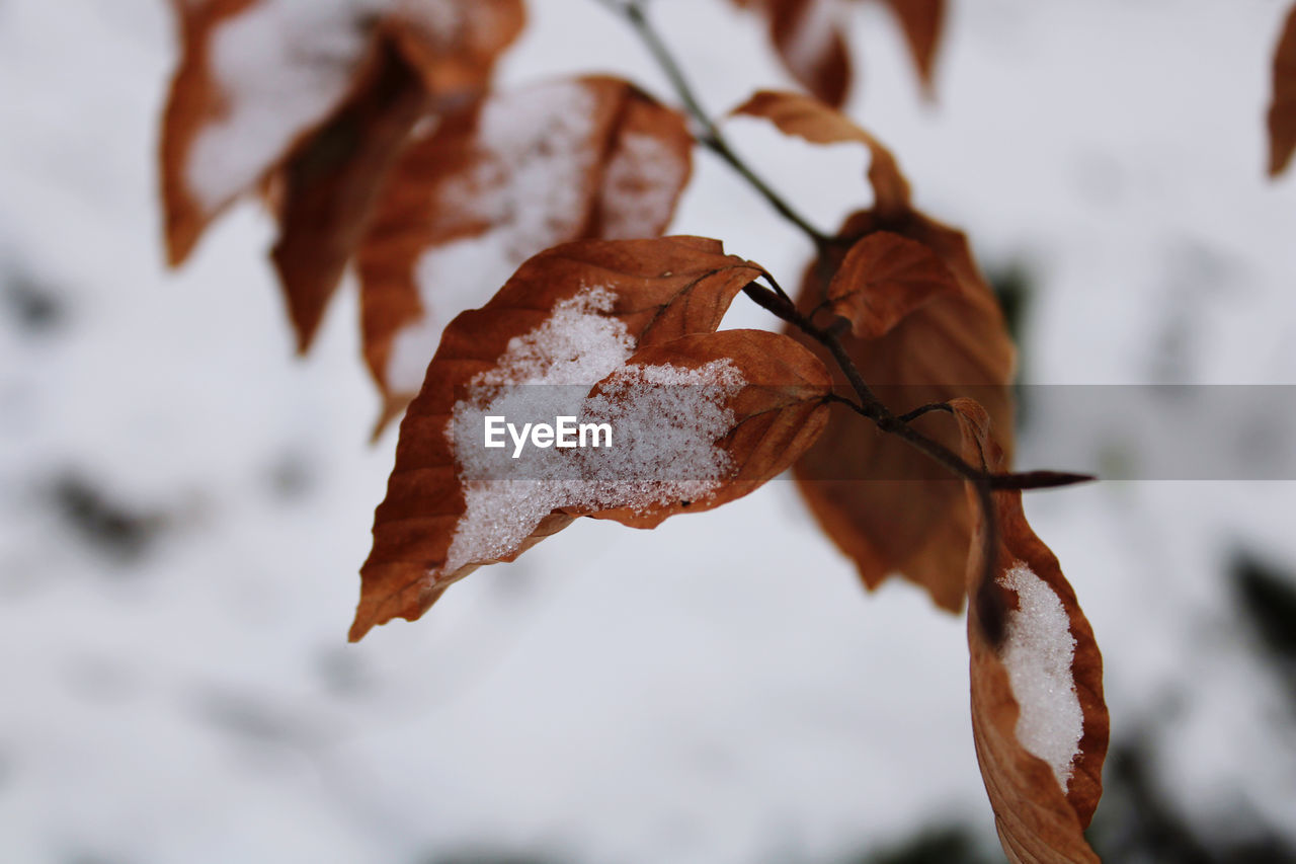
How far into the scene is the spot at pixel (610,334), counting from the camera? A rough figure will do. Spell it out.
thirteen centimetres
Quick one: depth of the withered beech leaf seen at (527,346)? A rough figure will do. Spell it out.
thirteen centimetres
Please estimate how far the spot at pixel (480,253) lies from the spot at pixel (610,334). A rough figure will do. Spell it out.
six centimetres
Which of the spot at pixel (598,325) or the spot at pixel (480,253) is the shorter distance from the camera?
the spot at pixel (598,325)
Depth reading at the spot at pixel (1047,675)? A rough figure will do. Spell it out.
twelve centimetres
